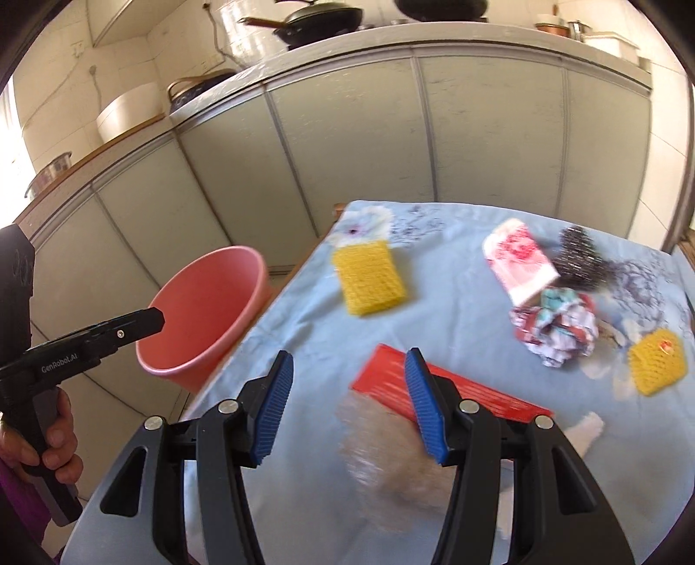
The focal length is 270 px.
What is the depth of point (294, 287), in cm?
28.9
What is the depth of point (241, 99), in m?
0.573
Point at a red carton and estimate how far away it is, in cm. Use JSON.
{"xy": [382, 381], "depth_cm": 17.0}
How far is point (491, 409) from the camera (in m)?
0.137
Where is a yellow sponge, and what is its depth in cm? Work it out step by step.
Position in the image: (370, 281)
Endpoints: (341, 285), (394, 268)
Apparent span = sqrt((394 - 341)^2 + (285 - 268)^2) = 56 px
Real span: about 5.3 cm
Depth = focal length * real span / apparent span = 270 * 5.3 / 56 = 25.6 cm
